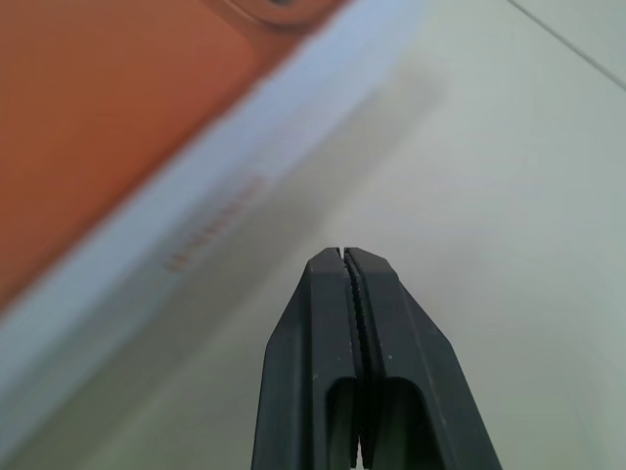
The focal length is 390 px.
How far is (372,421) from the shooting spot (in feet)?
0.204

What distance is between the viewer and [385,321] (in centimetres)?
6.5

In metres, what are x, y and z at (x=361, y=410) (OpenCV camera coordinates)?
(0.009, 0.028, 0.062)

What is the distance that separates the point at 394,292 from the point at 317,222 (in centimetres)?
5.5

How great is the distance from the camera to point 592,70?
18.4cm

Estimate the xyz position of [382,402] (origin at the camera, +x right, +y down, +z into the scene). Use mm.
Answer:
(11, 26, 59)

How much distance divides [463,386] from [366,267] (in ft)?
0.090

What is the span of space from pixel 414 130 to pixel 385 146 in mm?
15

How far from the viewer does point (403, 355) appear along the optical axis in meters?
0.060

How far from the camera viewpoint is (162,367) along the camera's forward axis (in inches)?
3.75

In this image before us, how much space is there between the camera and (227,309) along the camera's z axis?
101mm

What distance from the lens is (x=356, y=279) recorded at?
0.247 ft

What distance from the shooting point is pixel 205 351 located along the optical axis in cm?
9.7
